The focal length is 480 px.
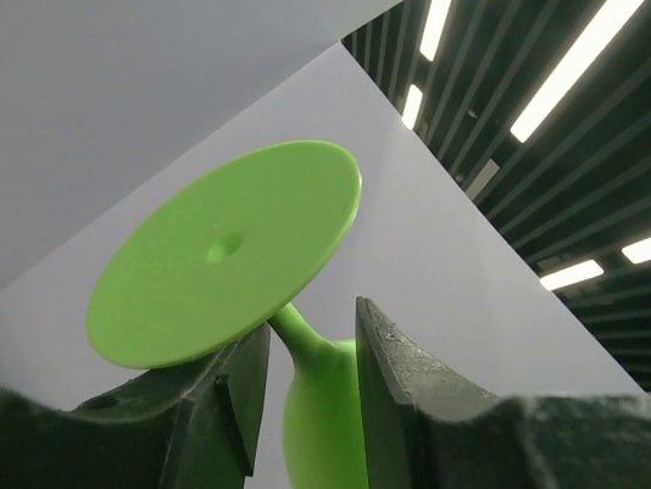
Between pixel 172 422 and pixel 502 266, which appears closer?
pixel 172 422

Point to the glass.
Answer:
[226,251]

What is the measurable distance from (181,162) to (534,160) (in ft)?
8.406

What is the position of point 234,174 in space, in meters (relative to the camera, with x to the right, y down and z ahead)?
(-0.025, -0.019, 0.131)

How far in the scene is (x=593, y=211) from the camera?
2.796 meters

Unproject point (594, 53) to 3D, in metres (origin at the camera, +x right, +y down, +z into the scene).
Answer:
(1.191, -0.848, 2.098)

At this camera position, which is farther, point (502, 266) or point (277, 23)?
point (502, 266)

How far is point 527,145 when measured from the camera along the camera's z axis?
286.4cm

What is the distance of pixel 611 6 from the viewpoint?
1.909 meters

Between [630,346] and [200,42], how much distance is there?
11.886 ft

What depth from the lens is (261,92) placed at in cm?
100.3

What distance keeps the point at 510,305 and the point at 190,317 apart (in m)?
0.932

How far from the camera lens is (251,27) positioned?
829mm

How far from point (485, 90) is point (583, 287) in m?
1.561

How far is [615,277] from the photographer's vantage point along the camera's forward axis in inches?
117.97

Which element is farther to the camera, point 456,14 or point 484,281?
point 456,14

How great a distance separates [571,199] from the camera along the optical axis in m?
2.887

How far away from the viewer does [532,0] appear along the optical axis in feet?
7.435
